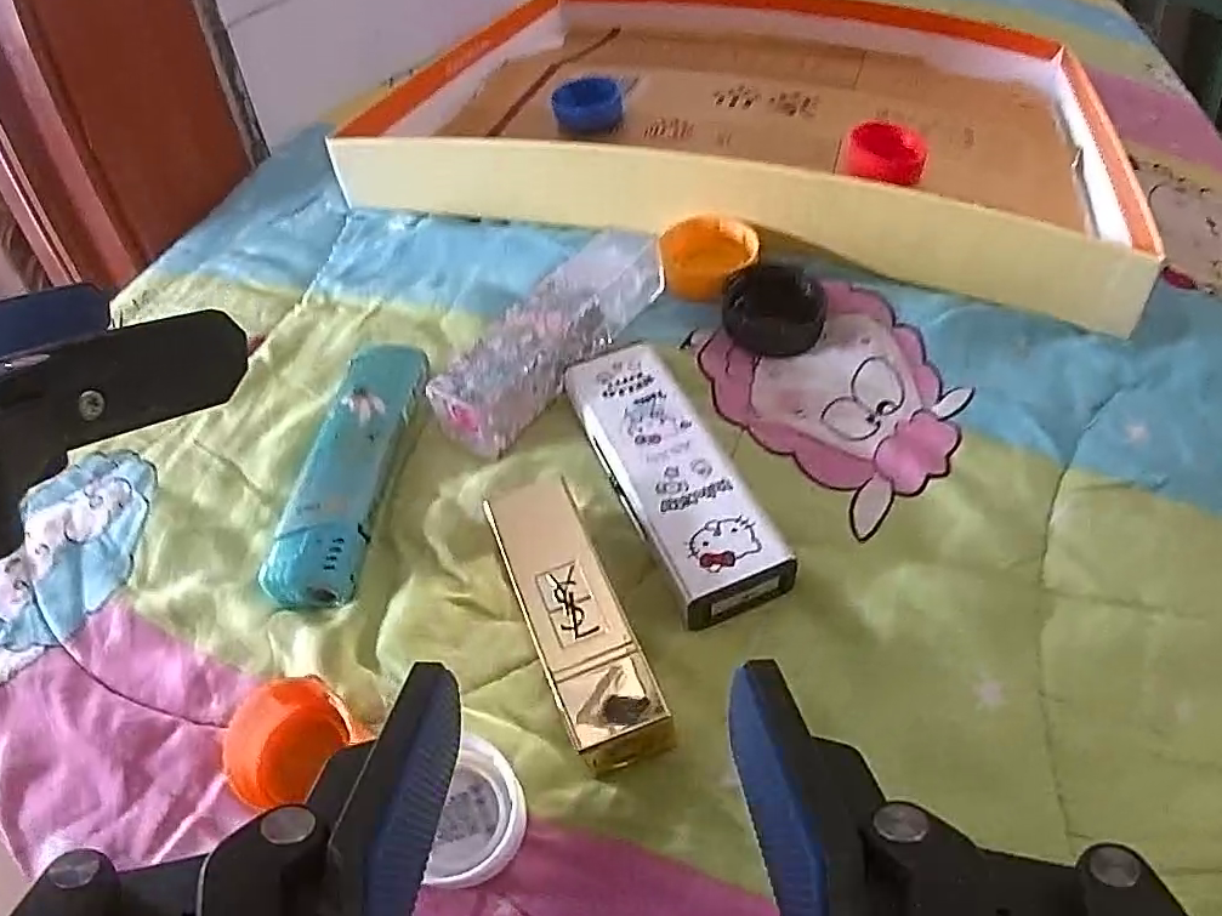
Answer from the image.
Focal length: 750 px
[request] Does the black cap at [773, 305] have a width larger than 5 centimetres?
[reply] no
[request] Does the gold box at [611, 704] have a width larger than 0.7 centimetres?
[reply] yes
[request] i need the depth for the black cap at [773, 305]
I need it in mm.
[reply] 206 millimetres
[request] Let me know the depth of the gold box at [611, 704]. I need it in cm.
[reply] 13 centimetres
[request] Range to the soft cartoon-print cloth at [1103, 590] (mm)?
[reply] 146 millimetres
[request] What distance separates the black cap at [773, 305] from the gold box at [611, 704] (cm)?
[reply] 13 centimetres
